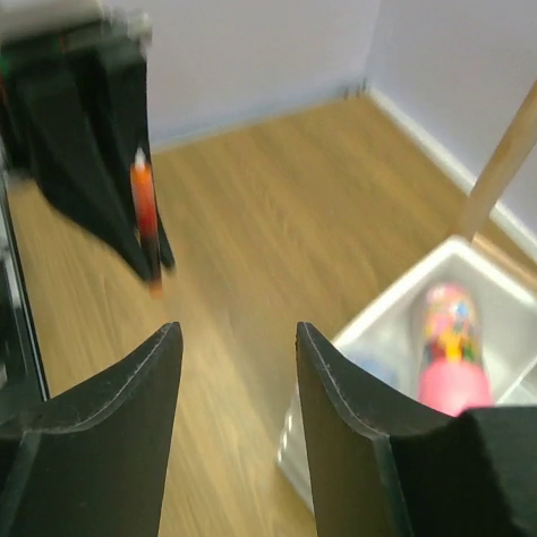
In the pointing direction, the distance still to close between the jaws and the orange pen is 85 millimetres.
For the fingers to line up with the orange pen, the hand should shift 46 millimetres to the left.
